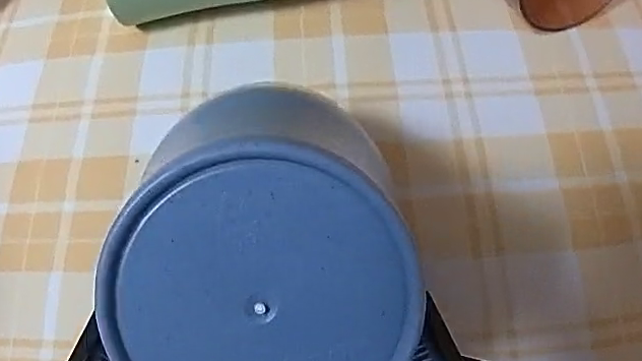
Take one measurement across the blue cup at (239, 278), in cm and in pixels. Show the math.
Physical size ≈ 4.9 cm
Opposite edges: (98, 329), (403, 220)
Apparent size = √((403 - 98)² + (329 - 220)²) = 324 px
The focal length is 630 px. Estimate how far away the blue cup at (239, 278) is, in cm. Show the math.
Distance = focal length · physical size / apparent size = 630 · 4.9 / 324 = 9.5 cm
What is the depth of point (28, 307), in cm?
21.0
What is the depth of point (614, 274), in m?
0.189
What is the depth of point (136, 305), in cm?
9.3
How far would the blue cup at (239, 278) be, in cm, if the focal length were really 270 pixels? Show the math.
Distance = focal length · physical size / apparent size = 270 · 4.9 / 324 = 4.1 cm
